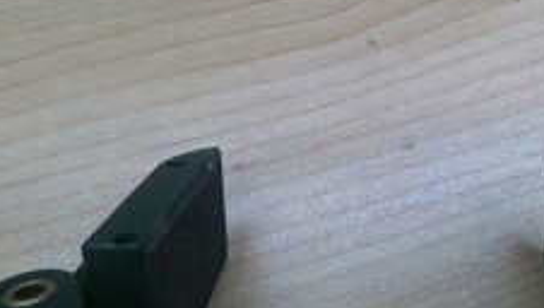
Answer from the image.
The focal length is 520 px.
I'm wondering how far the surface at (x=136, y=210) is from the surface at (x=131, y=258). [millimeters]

About 12 mm, straight-line.

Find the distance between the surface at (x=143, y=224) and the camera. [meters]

About 0.080 m from the camera.

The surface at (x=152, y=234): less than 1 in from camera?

no

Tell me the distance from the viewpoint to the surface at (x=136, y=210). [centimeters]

That's 8.5 cm.

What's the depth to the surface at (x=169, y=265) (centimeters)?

Close to 8.2 cm.

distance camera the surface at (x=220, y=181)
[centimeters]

Close to 11.6 cm.

